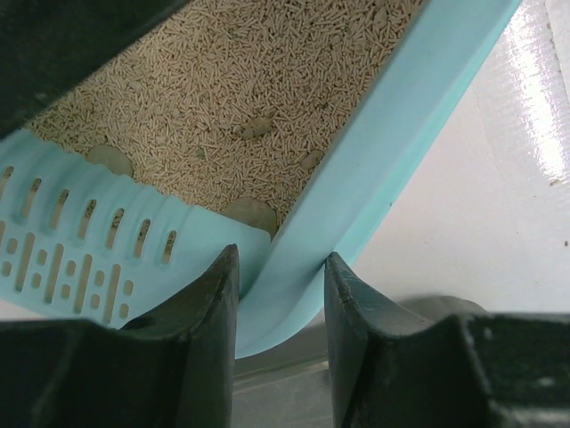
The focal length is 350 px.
Input: Guess how far pixel 223,50 is from the lens.
A: 20.3 cm B: 11.6 cm C: 3.8 cm D: 6.7 cm
Output: A: 20.3 cm
Input: How far apart are pixel 205,392 and the litter at 267,71 in real space, point to point?
A: 12.1 cm B: 17.8 cm
Output: B: 17.8 cm
Input: At what distance from the camera does pixel 276,41 appear?
A: 19.9 cm B: 13.3 cm
Output: A: 19.9 cm
Input: The litter at 267,71 closer than 13 cm to the lens?
A: Yes B: No
Output: B: No
Input: Which is closest to the camera between pixel 52,130 and pixel 0,308?
A: pixel 0,308 B: pixel 52,130
Output: B: pixel 52,130
Input: Check: pixel 205,392 nearer than 18 cm to camera?
A: Yes B: No
Output: A: Yes
